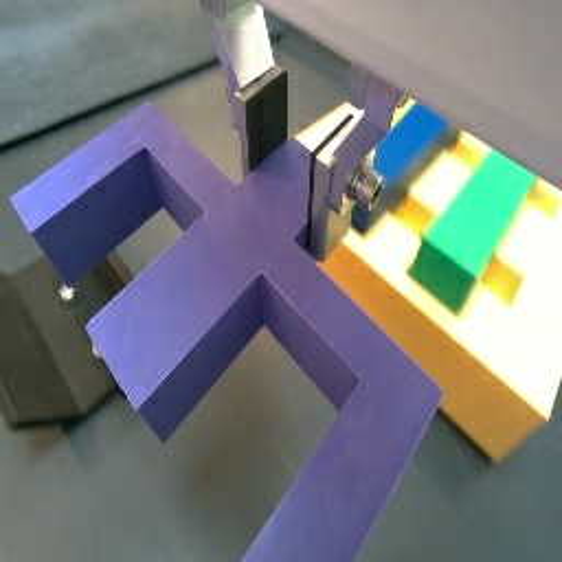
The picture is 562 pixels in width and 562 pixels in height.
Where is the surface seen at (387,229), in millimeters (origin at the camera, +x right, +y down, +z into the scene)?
(84, -29, 256)

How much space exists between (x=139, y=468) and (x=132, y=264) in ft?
0.44

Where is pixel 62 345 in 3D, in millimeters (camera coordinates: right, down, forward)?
(-150, 34, 239)

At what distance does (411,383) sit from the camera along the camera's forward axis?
0.11 m

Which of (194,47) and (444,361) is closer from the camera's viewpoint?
(444,361)

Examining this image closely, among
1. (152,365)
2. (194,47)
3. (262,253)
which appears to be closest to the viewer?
(152,365)

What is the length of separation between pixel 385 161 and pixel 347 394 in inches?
6.81

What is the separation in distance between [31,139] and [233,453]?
34.4 centimetres

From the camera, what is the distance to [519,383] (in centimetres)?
19.5

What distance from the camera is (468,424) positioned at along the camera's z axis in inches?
8.89

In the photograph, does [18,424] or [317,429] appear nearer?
[18,424]

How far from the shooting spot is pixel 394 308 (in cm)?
23.5

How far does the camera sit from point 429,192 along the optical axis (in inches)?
11.21

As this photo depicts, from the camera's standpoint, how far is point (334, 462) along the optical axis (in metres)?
0.10

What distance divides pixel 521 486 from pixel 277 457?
6.25 inches

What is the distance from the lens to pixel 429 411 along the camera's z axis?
0.11 meters

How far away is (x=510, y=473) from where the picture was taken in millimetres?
224

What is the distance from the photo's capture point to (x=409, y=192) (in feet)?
0.92

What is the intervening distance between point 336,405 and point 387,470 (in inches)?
1.41

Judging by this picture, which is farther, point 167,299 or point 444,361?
point 444,361

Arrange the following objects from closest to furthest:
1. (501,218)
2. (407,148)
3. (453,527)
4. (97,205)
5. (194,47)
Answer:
1. (97,205)
2. (453,527)
3. (501,218)
4. (407,148)
5. (194,47)

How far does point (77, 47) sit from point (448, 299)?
0.44 m

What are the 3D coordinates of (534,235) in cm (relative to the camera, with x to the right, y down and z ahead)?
(20.3, -2.6, 26.5)
